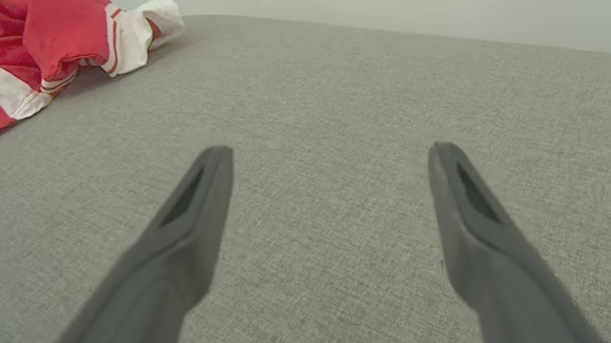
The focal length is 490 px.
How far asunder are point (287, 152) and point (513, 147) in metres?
0.130

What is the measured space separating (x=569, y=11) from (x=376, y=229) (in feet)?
1.393

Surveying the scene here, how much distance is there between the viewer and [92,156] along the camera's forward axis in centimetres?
34.4

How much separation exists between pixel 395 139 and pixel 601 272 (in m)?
0.132

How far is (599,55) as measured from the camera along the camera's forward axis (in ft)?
1.116

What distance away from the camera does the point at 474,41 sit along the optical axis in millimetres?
399

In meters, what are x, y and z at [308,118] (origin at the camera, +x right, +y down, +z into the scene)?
(0.003, -0.035, 0.320)

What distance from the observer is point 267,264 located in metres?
0.228

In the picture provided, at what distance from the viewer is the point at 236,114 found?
1.130 ft

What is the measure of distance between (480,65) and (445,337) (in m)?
0.238

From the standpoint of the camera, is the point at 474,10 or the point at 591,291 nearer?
the point at 591,291

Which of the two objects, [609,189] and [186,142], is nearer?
[609,189]

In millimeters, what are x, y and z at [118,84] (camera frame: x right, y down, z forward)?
(-165, -78, 445)

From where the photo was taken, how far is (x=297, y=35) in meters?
0.471

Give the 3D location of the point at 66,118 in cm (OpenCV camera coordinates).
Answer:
(-19.0, -4.3, 40.5)

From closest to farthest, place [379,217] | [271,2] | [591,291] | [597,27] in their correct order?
[591,291], [379,217], [597,27], [271,2]

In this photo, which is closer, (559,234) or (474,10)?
(559,234)

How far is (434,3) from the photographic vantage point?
0.589 meters

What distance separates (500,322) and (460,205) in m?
0.023

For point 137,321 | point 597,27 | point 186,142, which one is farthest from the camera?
point 597,27

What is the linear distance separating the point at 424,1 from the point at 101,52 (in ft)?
1.259

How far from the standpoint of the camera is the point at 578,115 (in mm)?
272

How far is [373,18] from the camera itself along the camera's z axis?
65.4cm
